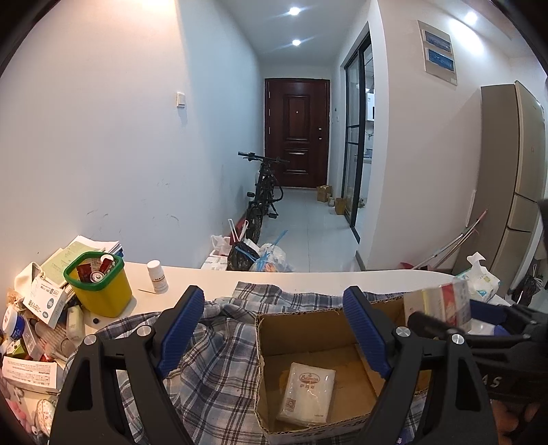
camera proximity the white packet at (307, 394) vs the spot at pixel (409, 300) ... the spot at pixel (409, 300)
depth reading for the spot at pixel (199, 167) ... 4.4 ft
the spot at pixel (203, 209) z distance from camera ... 4.8 ft
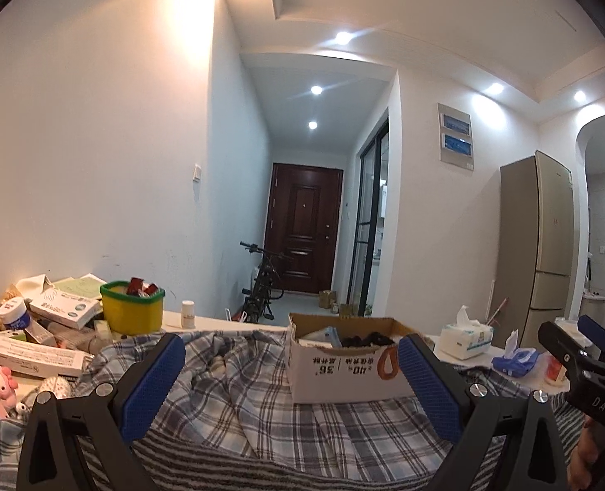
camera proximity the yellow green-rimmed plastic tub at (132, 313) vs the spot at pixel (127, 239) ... the yellow green-rimmed plastic tub at (132, 313)
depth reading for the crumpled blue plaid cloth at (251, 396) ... 1.0 ft
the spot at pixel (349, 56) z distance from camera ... 5.2 ft
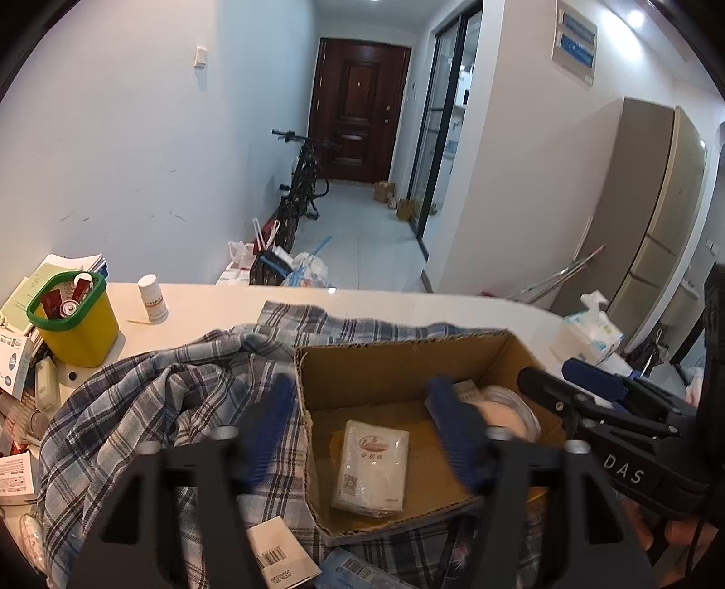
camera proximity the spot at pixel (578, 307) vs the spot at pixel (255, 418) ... the spot at pixel (255, 418)
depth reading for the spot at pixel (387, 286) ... 5.9 ft
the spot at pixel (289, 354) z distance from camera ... 0.9 ft
